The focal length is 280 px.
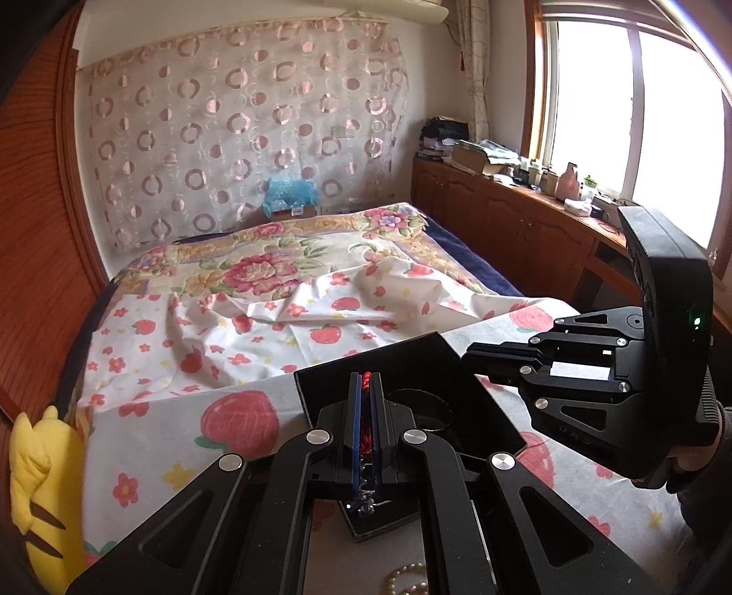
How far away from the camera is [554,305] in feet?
1.24

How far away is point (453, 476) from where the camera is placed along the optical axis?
5.9cm

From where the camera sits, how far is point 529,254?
129.6 cm

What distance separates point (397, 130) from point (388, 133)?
0.09 meters

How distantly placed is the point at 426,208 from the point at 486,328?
193.8 centimetres

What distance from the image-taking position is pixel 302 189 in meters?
1.78

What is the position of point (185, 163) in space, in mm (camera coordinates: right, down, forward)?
(-1159, -952, 1352)

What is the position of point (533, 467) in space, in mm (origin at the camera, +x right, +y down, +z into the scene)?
(148, 138, 187)

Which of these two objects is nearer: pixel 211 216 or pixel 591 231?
pixel 591 231

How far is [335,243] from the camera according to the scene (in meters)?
1.12

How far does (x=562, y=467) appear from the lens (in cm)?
18.1

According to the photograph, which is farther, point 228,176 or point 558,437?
point 228,176

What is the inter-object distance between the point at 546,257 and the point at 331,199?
1.48 m

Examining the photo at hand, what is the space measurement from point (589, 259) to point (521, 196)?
1.618 ft

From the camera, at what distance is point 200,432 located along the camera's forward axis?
0.21 m

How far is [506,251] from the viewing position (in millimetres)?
1443

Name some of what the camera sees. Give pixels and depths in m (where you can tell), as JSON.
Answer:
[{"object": "floral blanket", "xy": [256, 265], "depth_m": 0.990}, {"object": "red cord", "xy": [366, 389]}, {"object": "wooden cabinet", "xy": [512, 224], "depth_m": 1.349}, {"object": "box", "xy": [411, 366], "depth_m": 0.240}, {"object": "yellow plush toy", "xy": [41, 485]}]

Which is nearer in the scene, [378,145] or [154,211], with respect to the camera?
[154,211]
